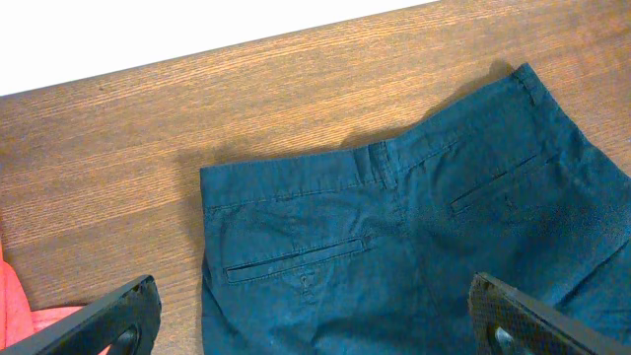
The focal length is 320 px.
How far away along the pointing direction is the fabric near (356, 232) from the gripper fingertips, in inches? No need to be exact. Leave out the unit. 8
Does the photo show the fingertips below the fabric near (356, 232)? yes
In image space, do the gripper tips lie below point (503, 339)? no
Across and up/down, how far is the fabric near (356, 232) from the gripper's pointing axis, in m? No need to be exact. 0.04 right / 0.13 down
